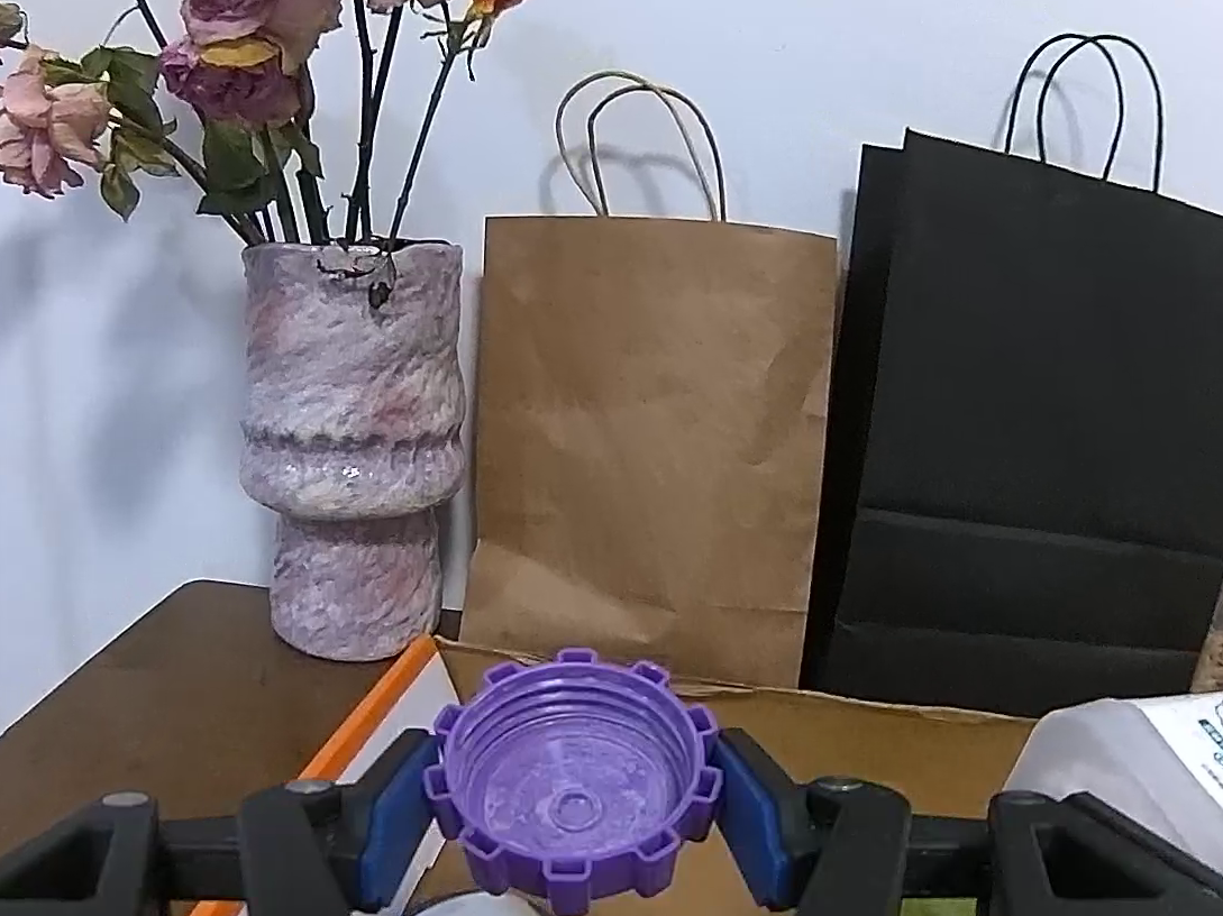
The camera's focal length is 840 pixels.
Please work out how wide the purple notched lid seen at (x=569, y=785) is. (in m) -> around 0.05 m
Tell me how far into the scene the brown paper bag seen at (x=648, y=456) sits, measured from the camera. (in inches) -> around 18 in
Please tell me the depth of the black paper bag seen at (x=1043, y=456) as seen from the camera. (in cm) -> around 40 cm
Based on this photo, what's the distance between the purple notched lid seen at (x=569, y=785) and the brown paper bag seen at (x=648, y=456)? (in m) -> around 0.34 m
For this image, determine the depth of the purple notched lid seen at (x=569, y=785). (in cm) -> around 15 cm
